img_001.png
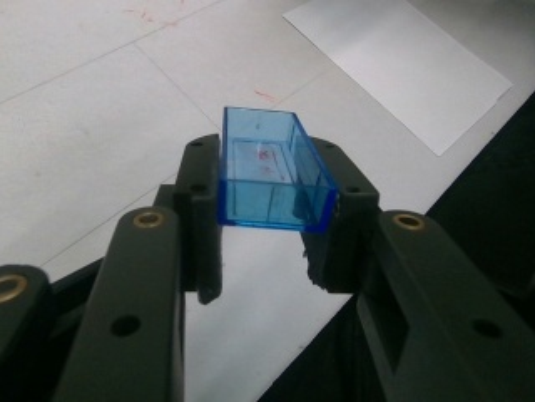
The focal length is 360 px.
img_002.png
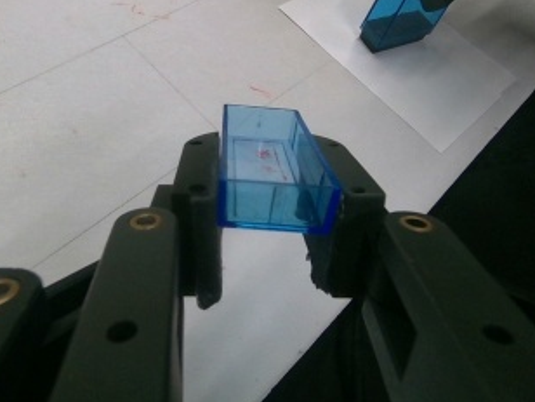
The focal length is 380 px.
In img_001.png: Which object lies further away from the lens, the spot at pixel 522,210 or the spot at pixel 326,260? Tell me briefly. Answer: That would be the spot at pixel 522,210.
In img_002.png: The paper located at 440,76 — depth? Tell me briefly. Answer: Approximately 27.4 centimeters.
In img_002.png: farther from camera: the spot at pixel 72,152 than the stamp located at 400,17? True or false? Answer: false
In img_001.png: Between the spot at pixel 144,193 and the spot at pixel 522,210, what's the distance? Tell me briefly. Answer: I'd say 22.9 centimeters.
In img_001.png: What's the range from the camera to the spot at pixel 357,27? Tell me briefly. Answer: Depth: 27.9 centimeters.
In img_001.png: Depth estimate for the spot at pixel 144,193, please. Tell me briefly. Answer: Around 18.4 centimeters.
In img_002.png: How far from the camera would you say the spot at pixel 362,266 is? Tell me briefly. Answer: The camera is 9.2 centimeters from the spot at pixel 362,266.
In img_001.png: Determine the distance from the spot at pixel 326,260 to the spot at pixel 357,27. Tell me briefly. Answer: I get 24.3 centimeters.
